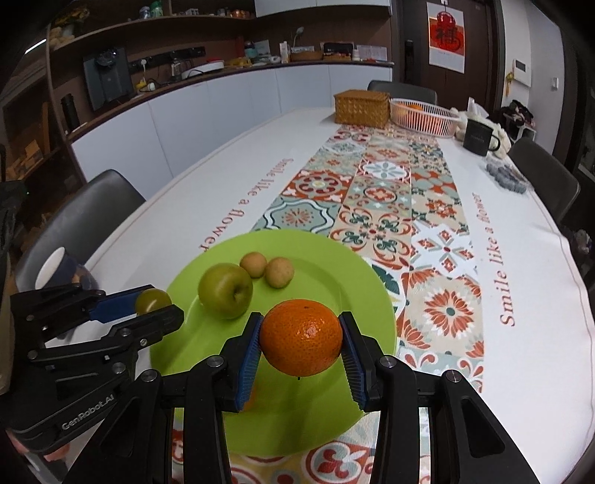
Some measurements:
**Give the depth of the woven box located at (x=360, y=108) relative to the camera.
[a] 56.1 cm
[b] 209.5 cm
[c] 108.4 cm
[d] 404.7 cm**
a

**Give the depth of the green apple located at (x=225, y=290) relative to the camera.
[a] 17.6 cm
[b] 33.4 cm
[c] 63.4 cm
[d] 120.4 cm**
a

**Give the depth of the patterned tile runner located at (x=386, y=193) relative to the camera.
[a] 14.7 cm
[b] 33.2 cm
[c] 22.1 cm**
b

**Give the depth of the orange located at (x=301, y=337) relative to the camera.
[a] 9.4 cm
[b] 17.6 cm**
a

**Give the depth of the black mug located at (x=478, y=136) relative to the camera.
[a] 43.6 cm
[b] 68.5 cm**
a

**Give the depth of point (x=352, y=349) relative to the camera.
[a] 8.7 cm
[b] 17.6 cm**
a

